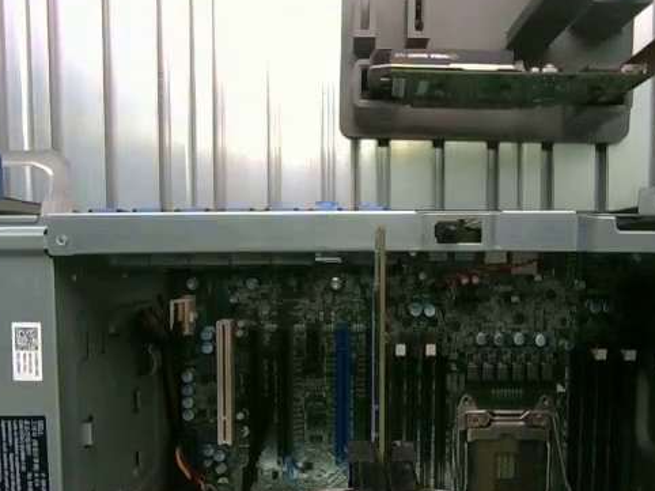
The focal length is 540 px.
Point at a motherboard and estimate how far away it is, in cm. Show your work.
Location: (286, 355)
Edges: (179, 388), (568, 372)
Size in the image = sqrt((568 - 179)^2 + (388 - 372)^2) = 389 px
True size ≈ 27.4 cm
Depth = focal length * true size / size in the image = 540 * 27.4 / 389 = 38.0 cm
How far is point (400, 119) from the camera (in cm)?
37.9
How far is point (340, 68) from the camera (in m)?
0.38
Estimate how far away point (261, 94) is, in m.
0.39
